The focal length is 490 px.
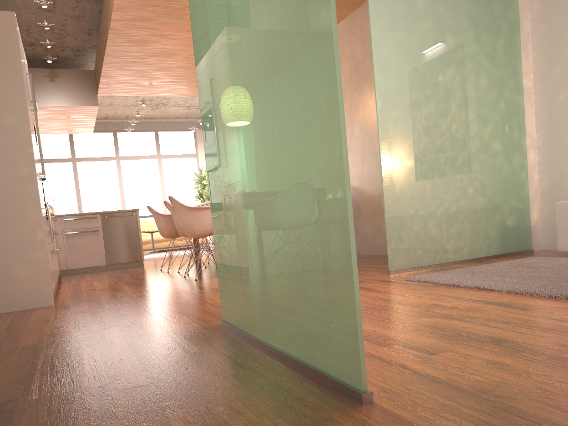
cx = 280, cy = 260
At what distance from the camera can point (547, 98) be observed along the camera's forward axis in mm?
4336

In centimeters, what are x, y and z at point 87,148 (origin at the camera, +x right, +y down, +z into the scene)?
(-470, -273, 1193)

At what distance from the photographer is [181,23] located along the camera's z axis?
17.9ft

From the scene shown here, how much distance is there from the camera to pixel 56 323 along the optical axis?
3.04m

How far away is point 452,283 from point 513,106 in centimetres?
219

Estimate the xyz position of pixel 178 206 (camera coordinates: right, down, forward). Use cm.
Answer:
(-102, -54, 489)

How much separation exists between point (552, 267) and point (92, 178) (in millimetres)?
11031

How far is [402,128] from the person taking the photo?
385 cm

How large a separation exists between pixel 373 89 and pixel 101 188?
8.61 meters

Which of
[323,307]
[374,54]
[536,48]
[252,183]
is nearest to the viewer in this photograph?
[323,307]

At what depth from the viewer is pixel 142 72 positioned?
7004 mm

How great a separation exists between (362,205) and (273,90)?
4.41m

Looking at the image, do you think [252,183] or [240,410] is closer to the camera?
[240,410]

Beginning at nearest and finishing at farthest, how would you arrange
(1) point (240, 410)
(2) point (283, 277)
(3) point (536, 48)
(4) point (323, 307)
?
(1) point (240, 410) < (4) point (323, 307) < (2) point (283, 277) < (3) point (536, 48)

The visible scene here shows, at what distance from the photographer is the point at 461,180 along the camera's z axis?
162 inches

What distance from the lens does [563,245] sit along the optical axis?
387 centimetres

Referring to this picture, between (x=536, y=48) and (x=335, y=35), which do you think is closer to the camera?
(x=335, y=35)

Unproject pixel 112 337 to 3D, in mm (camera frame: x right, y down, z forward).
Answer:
(-840, 386, 2455)

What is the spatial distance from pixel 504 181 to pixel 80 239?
5725 mm

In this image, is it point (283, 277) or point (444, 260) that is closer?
point (283, 277)

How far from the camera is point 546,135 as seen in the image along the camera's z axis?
4.39m

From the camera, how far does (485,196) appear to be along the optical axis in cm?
421

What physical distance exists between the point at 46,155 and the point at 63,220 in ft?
17.8
